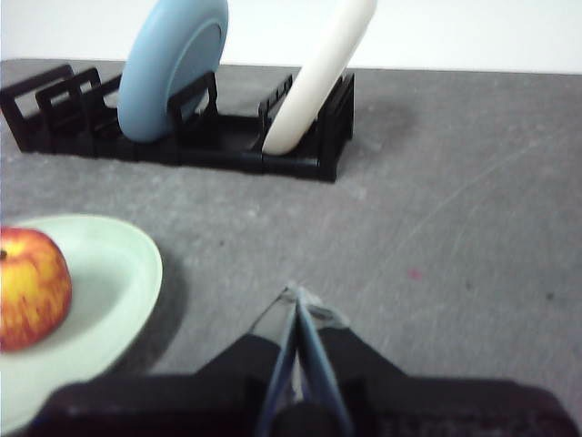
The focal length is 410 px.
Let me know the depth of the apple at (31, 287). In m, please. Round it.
Roughly 0.24 m.
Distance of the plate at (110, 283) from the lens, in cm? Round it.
Its depth is about 31 cm.
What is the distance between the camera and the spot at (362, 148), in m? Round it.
0.47 m.
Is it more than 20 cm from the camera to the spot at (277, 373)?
No
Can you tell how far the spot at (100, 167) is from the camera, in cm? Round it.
Approximately 47 cm.
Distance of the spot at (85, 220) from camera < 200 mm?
No
